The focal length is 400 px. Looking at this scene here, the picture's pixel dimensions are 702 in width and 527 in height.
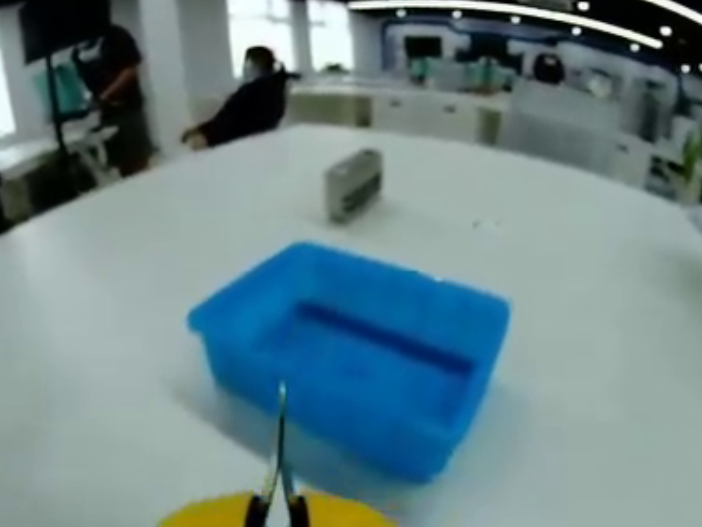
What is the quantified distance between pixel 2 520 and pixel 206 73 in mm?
4000

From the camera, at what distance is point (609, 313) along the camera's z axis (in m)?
0.33

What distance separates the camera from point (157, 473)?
17.7 centimetres

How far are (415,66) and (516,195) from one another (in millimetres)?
4641

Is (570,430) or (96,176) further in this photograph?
(96,176)

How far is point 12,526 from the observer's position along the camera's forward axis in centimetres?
12.1

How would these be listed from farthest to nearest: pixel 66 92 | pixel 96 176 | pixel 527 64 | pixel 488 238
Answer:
1. pixel 527 64
2. pixel 96 176
3. pixel 66 92
4. pixel 488 238

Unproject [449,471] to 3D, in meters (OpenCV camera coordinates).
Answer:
(0.058, 0.111, 0.192)

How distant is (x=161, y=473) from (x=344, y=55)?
652.0 cm

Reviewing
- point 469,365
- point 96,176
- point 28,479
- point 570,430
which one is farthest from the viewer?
point 96,176

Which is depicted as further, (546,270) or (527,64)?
(527,64)

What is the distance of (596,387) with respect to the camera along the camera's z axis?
0.25m

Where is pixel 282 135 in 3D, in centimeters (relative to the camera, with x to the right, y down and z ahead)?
(-17.5, -35.2, 103.9)

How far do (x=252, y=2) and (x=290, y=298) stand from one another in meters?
5.44

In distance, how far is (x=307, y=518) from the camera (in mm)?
81

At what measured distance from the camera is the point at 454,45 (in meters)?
4.94

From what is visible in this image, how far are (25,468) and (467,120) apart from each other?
8.467ft

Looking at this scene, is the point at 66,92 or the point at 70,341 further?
the point at 66,92

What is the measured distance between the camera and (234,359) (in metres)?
0.22

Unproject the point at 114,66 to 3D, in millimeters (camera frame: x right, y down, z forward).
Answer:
(-1312, -1216, 1834)

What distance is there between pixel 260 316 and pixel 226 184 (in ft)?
1.39

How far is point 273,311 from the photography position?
293mm

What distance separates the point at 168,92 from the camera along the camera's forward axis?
3.32m
